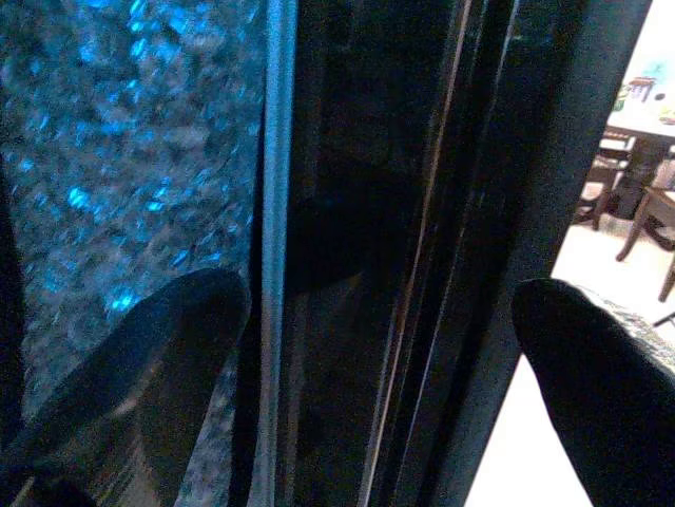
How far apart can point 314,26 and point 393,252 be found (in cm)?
5.2

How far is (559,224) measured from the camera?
0.329ft

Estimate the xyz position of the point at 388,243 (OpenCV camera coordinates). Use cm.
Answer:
(1.3, -0.2, 10.2)

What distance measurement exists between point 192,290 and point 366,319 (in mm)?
51

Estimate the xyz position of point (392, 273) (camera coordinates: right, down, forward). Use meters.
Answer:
(0.015, 0.005, 0.106)

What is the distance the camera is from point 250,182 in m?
0.093

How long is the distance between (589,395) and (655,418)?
0.51 inches

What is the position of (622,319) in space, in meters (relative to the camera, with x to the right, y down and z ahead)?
(0.049, 0.011, 0.072)

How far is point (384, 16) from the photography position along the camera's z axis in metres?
0.082

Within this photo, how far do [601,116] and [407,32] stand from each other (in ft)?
0.148

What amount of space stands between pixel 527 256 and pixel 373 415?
0.231 feet

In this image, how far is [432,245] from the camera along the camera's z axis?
105 mm

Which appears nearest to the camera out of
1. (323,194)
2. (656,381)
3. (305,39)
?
(656,381)

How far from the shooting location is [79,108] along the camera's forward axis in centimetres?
7.6

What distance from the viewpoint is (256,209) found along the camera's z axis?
9.9 centimetres

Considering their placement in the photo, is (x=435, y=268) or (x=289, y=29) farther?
(x=435, y=268)

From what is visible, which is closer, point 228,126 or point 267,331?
point 228,126

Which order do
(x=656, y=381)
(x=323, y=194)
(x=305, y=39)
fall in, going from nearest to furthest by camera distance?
(x=656, y=381) → (x=305, y=39) → (x=323, y=194)

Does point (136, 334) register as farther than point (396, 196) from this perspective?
No

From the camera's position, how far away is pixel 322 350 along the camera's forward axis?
0.390 feet

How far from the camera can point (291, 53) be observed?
0.264ft

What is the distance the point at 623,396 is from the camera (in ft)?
0.215
